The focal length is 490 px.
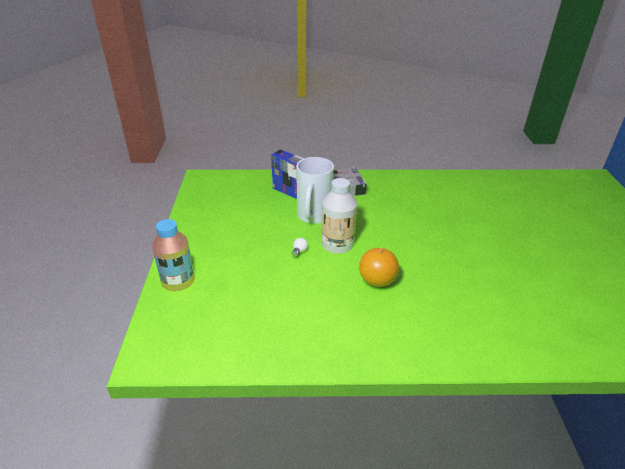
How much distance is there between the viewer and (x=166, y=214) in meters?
2.02

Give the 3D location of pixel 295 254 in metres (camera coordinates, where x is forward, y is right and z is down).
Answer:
(0.836, -0.029, 0.034)

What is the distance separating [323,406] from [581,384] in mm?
784

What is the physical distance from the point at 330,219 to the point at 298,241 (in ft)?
0.23

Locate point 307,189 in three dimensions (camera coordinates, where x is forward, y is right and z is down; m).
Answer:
(0.860, -0.009, -0.079)

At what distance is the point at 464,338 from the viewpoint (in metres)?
0.71

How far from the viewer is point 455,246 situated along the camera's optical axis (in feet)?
2.88

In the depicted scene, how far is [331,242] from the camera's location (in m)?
0.85

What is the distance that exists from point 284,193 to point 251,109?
78.44 inches

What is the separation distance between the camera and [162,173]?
2.28 metres

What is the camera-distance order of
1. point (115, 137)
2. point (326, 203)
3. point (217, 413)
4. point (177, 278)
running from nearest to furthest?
point (177, 278), point (326, 203), point (217, 413), point (115, 137)

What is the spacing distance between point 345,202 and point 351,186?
189mm

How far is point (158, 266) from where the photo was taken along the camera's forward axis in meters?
0.76

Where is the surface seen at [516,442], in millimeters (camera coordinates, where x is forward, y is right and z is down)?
(1243, 518, 526)

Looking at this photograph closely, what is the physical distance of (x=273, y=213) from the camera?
956 millimetres

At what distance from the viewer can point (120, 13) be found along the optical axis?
194.0cm

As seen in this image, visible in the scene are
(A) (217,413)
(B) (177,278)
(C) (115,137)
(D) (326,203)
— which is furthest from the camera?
(C) (115,137)

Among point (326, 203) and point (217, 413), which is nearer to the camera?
point (326, 203)

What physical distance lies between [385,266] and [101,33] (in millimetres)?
1786

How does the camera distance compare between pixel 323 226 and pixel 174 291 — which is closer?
pixel 174 291

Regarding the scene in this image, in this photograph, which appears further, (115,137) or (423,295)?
(115,137)

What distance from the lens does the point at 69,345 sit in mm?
1476

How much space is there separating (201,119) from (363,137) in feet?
3.01
